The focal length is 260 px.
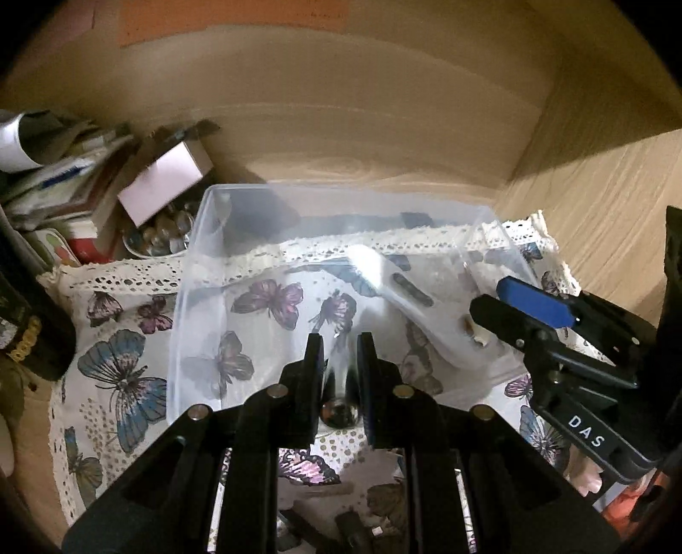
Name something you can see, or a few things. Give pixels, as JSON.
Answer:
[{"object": "metal rod", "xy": [341, 384]}]

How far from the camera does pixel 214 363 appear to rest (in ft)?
0.505

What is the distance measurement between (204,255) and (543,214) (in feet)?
1.369

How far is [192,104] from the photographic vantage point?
0.556 ft

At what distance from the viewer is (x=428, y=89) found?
0.217 meters

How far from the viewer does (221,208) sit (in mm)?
177

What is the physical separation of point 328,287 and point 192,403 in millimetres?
146

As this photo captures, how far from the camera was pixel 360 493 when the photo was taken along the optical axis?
4.96 inches

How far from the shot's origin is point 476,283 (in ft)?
0.833

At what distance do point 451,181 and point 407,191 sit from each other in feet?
0.236

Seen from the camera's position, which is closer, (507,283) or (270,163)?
(507,283)

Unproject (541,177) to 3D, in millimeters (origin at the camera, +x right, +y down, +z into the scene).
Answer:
(297, -145, 284)

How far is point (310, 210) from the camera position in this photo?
7.96 inches

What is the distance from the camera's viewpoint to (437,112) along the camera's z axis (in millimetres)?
242

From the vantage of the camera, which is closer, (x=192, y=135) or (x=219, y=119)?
(x=192, y=135)

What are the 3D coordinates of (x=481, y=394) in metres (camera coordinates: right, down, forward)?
(0.119, 0.102, 0.185)

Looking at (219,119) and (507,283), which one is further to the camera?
(219,119)

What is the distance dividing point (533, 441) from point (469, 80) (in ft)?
1.247
